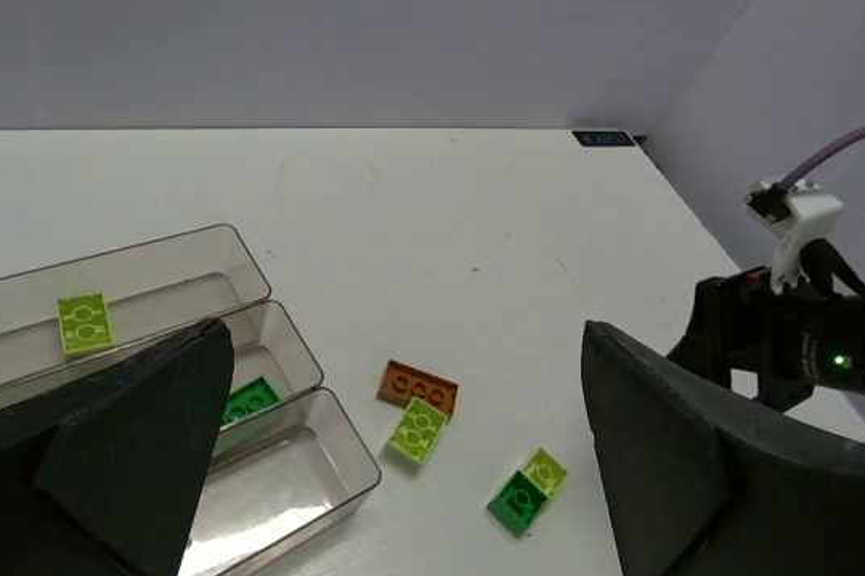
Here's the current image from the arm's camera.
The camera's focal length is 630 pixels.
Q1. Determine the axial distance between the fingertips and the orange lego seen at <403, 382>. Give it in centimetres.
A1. 17.4

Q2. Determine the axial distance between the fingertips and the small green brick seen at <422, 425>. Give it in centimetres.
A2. 13.5

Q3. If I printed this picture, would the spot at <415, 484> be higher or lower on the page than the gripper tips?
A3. lower

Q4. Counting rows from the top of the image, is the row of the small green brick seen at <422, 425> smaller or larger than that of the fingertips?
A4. larger

